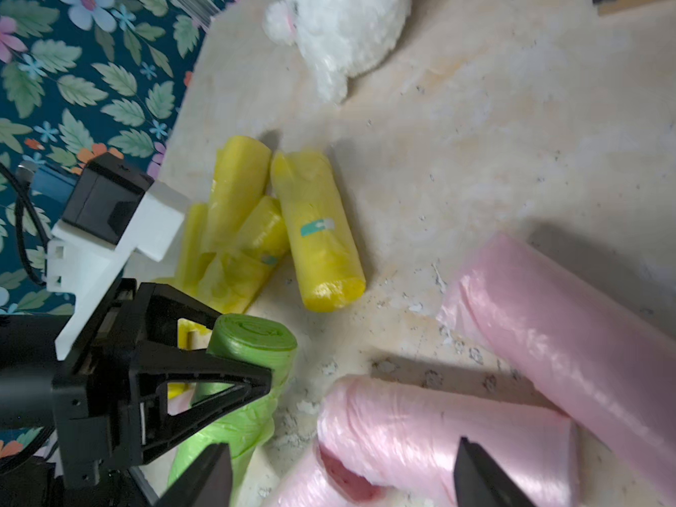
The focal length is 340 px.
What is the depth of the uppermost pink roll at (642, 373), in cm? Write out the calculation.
Actual size ≈ 4.7 cm
Endpoints: (599, 438), (667, 337)
Apparent size = √((667 − 599)² + (438 − 337)²) = 122 px
Depth = focal length × actual size ÷ apparent size = 340 × 4.7 ÷ 122 = 13.1 cm
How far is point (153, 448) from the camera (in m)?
0.18
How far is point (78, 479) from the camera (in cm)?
15.8
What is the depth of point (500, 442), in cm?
15.6
